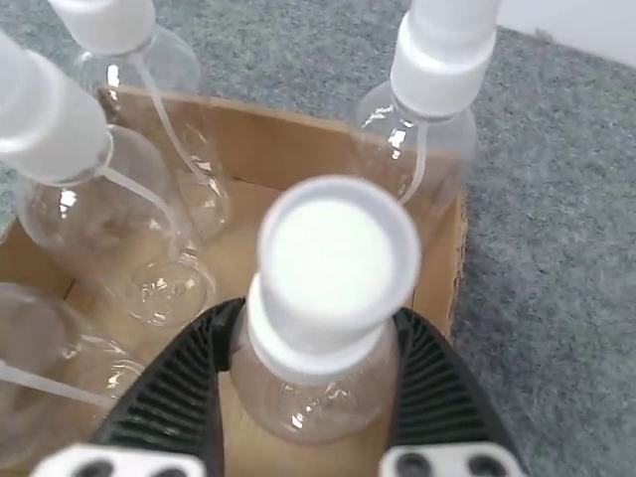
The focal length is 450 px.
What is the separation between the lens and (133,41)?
0.126m

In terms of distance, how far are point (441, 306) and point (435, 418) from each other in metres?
0.076

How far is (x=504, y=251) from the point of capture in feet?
0.739

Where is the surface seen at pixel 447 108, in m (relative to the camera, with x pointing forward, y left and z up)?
(0.112, -0.030, 0.033)

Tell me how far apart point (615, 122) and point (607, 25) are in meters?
0.060

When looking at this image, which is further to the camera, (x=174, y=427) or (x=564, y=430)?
(x=564, y=430)

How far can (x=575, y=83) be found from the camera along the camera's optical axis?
0.287 metres

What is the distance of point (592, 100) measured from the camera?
0.922ft

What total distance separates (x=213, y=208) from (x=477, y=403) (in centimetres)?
16.0

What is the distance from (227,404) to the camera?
0.601 ft

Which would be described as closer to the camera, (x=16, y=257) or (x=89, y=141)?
(x=89, y=141)

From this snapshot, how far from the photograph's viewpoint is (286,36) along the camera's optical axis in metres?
0.291

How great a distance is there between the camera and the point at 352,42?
0.292 meters

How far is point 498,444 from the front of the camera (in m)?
0.081

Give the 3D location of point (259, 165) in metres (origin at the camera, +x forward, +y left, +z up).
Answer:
(0.214, 0.032, 0.035)

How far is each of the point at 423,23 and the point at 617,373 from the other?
7.34 inches

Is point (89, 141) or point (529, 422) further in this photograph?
point (529, 422)

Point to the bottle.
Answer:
(308,402)
